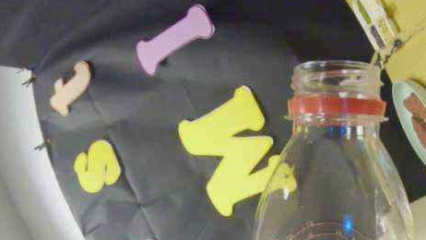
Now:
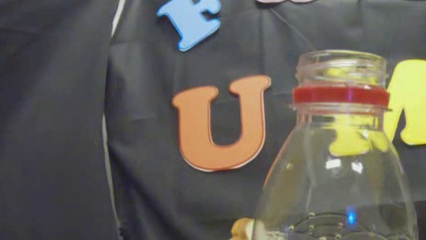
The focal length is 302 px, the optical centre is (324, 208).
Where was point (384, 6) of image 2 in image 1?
hidden
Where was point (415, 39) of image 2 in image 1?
hidden
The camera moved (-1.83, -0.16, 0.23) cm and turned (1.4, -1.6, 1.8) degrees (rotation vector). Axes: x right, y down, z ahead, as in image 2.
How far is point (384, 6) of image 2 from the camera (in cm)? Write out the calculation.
In image 1: hidden, so can't triangulate
Depth: about 64.7 cm
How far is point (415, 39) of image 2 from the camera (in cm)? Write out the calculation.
In image 1: hidden, so can't triangulate
Depth: about 66.6 cm
